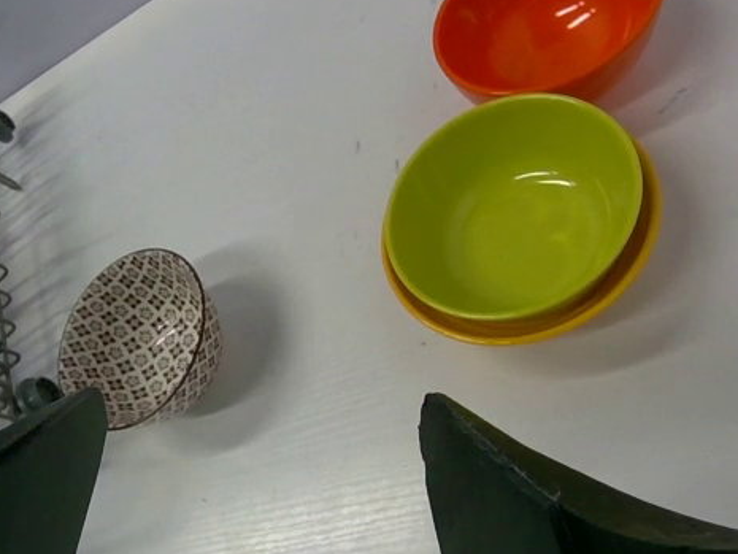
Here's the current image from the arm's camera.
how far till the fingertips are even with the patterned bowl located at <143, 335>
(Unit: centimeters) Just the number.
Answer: 18.3
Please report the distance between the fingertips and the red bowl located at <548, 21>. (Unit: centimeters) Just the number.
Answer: 31.8
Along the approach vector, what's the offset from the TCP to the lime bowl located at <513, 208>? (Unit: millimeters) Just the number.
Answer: 177
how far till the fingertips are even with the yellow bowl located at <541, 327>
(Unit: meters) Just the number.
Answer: 0.093
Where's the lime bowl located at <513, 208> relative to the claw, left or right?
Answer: right
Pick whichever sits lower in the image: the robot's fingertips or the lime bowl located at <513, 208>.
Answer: the robot's fingertips
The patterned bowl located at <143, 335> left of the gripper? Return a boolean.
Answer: true
